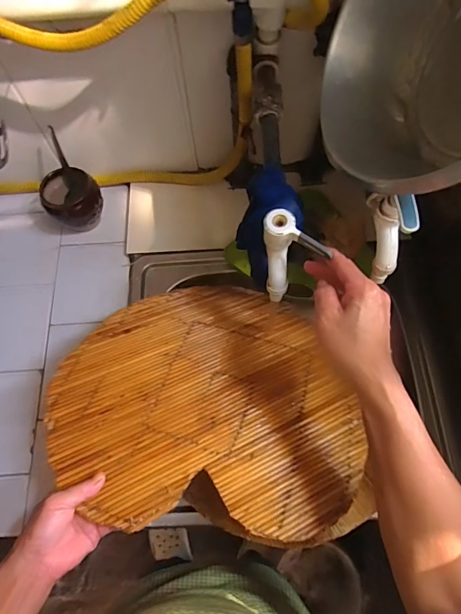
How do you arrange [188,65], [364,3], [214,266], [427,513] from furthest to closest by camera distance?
[214,266] > [188,65] > [364,3] > [427,513]

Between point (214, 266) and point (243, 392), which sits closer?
point (243, 392)

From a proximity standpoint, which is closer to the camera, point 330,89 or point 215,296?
point 330,89

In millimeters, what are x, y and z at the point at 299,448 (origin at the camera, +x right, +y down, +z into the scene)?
(81, 166, 459)

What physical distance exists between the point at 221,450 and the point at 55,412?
0.209 meters

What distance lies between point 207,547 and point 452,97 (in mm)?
1121

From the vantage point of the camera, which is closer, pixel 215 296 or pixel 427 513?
pixel 427 513

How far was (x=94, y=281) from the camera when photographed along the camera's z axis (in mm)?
671

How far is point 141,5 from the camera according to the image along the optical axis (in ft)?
1.378

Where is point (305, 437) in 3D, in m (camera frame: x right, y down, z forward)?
(0.089, 0.157, 0.468)

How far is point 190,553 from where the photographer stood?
103.5 centimetres

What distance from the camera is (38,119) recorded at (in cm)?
61.1

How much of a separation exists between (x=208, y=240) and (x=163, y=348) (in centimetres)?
22.8

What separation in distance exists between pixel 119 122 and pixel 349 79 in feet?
1.219

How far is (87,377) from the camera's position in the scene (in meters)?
0.511

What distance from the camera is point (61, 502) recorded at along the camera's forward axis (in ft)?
1.324

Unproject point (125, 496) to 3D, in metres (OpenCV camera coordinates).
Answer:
(-0.114, 0.207, 0.426)

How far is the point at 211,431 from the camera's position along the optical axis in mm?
469

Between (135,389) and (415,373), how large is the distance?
1.370ft

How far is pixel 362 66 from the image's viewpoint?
1.438 feet

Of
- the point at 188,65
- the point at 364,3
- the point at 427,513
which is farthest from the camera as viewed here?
the point at 188,65

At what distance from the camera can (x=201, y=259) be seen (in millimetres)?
669

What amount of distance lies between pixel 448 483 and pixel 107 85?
643 millimetres
